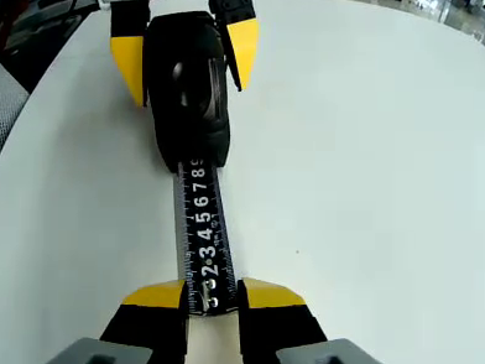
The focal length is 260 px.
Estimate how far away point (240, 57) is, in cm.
15.7
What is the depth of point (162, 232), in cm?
14.7
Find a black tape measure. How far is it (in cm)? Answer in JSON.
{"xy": [212, 286], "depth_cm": 11.3}
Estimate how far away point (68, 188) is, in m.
0.168
